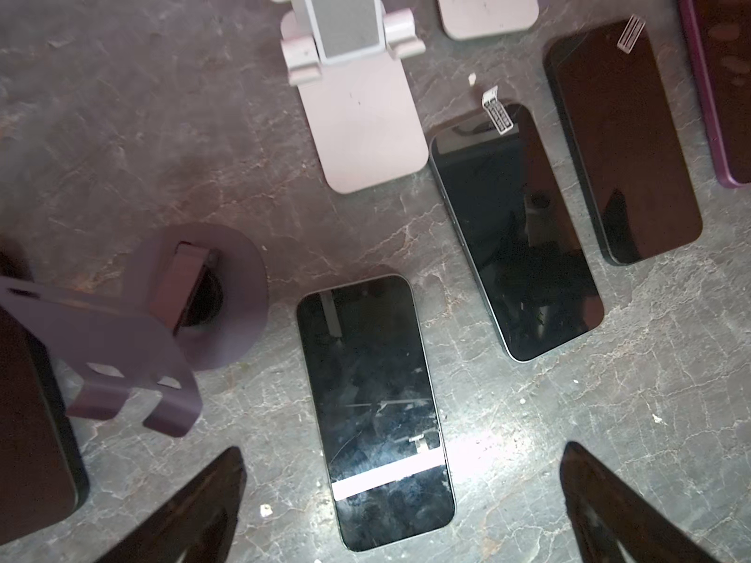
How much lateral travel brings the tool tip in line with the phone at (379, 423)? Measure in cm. The horizontal offset in the image from the tool tip to the phone at (379, 423) is 1.2 centimetres to the left.
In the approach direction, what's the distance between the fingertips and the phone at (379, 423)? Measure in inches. Ignoring sideways offset, the phone at (379, 423) is ahead of the fingertips along the gripper's pointing direction by 3.0 inches.
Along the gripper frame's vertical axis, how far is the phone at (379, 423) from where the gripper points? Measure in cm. The TCP, moving up or down in the gripper's frame to center on the phone at (379, 423), needs to go 7.0 centimetres down.
